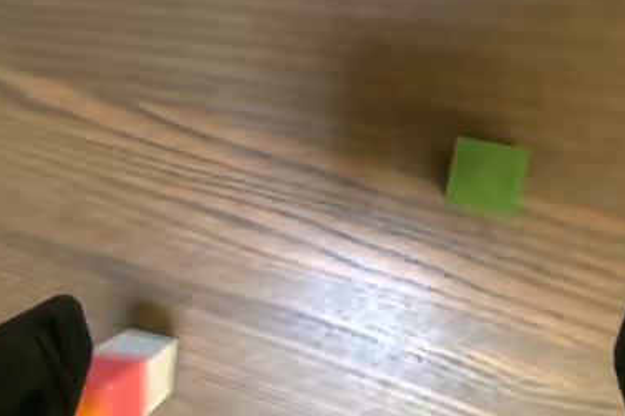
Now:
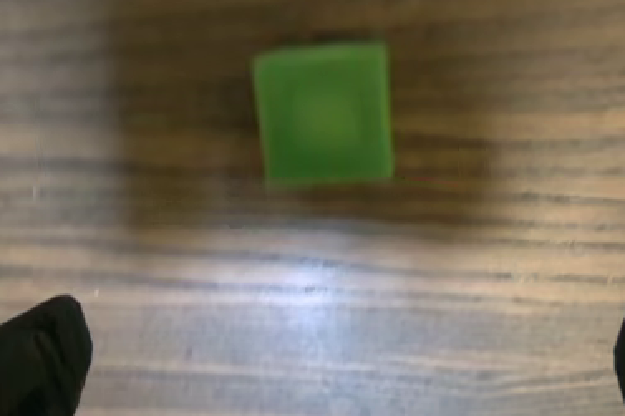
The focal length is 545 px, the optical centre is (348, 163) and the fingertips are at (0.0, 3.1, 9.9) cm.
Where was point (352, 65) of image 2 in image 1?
[508, 153]
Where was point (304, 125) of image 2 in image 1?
[475, 178]
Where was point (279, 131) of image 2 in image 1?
[459, 178]
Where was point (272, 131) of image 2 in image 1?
[456, 175]
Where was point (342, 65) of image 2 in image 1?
[503, 152]
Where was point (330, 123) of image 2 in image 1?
[488, 181]
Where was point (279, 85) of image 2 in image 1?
[467, 152]
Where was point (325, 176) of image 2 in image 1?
[476, 210]
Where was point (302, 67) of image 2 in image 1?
[482, 147]
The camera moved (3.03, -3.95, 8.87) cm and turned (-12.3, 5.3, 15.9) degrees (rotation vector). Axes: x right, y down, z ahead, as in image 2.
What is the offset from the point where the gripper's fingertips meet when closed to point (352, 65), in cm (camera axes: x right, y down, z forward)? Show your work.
In image 1: (508, 153)
Lens distortion: small
Without the rotation = (508, 153) rotated by (12.3, -5.3, -15.9) degrees = (434, -1)
Shift in x = 434 - 352 = 82 px
Pixels from centre = 434 - 348 = 86 px
Depth = (focal length * move right - pixels from centre * move ahead) / shift = (545 * 3.03 - 86 * 8.87) / 82 = (1651.35 - 762.82) / 82 = 888.53 / 82 = 10.8 cm
Right of the camera = (x - centre x) * depth / focal length = (352 - 348) * 10.8 / 545 = 0.1 cm
Down from the camera = (y - centre y) * depth / focal length = (65 - 163) * 10.8 / 545 = -1.9 cm
From the fingertips = (right, down, depth) - fingertips = (0.1, -1.9, 10.8) - (0.0, 3.1, 9.9) = (0.1, -5.0, 0.9) cm
Between the fingers? no
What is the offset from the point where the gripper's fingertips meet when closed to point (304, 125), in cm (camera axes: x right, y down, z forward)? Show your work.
In image 1: (475, 178)
Lens distortion: small
Without the rotation = (475, 178) rotated by (12.3, -5.3, -15.9) degrees = (409, 33)
Shift in x = 409 - 304 = 105 px
Pixels from centre = 409 - 348 = 61 px
Depth = (focal length * move right - pixels from centre * move ahead) / shift = (545 * 3.03 - 61 * 8.87) / 105 = (1651.35 - 541.07) / 105 = 1110.28 / 105 = 10.6 cm
Right of the camera = (x - centre x) * depth / focal length = (304 - 348) * 10.6 / 545 = -0.9 cm
Down from the camera = (y - centre y) * depth / focal length = (125 - 163) * 10.6 / 545 = -0.7 cm
From the fingertips = (right, down, depth) - fingertips = (-0.9, -0.7, 10.6) - (0.0, 3.1, 9.9) = (-0.9, -3.8, 0.7) cm
Between the fingers? no
